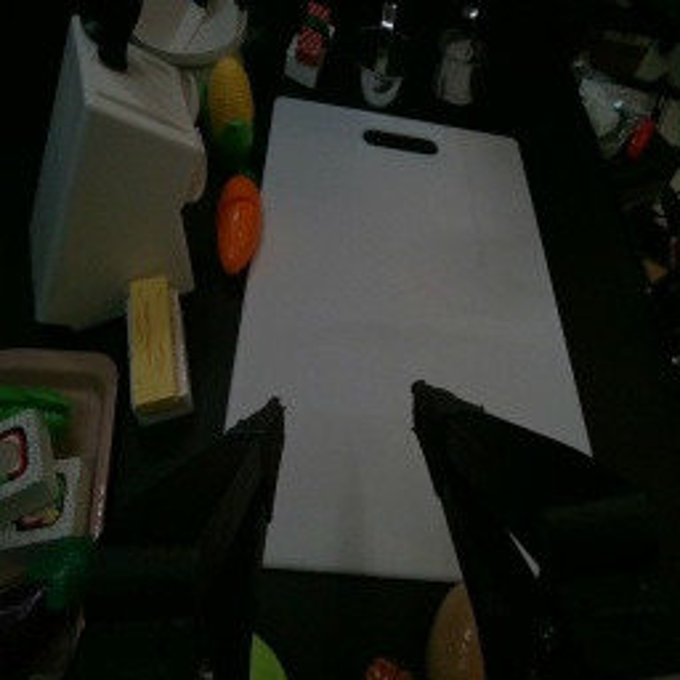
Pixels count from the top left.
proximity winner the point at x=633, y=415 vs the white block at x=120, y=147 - the white block at x=120, y=147
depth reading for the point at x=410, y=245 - 40 cm
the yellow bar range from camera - 29 cm
